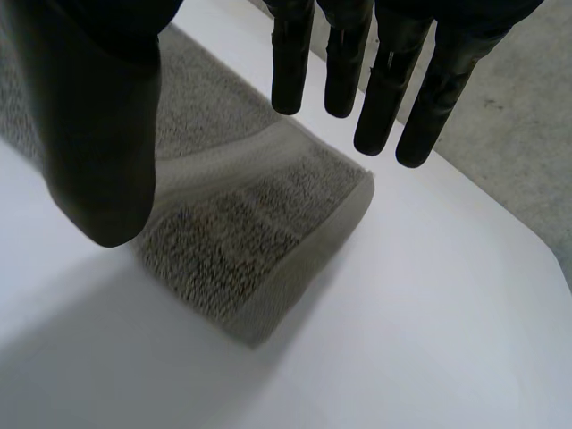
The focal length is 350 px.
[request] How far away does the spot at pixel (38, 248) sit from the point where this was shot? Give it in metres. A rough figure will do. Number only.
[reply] 0.14
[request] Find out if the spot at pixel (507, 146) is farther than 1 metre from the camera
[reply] nope
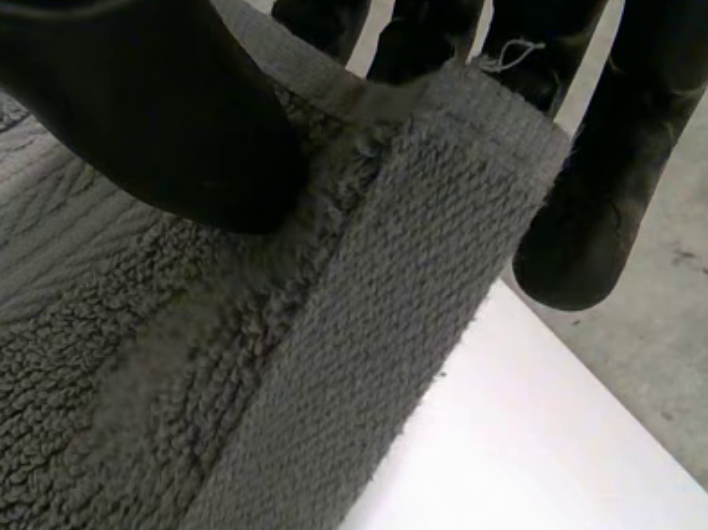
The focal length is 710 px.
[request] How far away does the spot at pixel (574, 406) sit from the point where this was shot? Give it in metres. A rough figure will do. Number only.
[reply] 0.45
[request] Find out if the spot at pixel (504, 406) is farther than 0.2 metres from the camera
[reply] yep
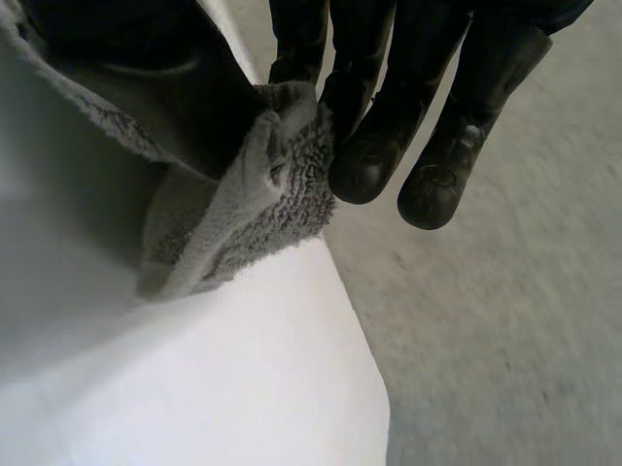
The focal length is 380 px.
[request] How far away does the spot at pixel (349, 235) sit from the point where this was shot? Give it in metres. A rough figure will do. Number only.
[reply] 0.67
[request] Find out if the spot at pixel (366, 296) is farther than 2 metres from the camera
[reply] nope
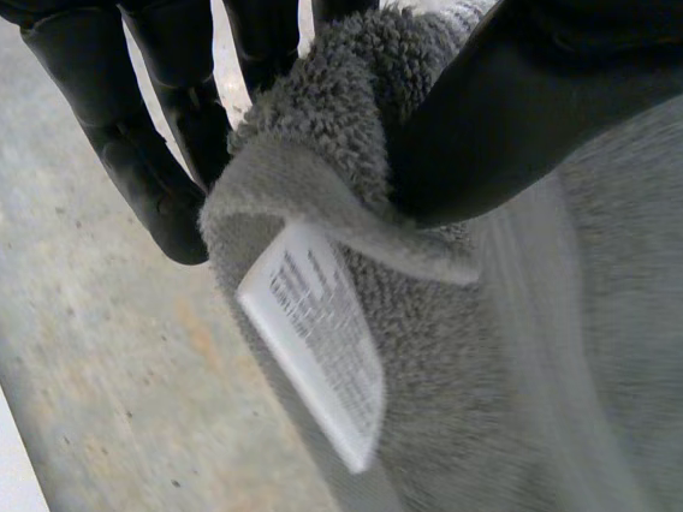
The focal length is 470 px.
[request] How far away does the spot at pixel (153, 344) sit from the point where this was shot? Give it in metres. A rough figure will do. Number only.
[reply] 0.54
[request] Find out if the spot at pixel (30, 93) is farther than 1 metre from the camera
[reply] nope
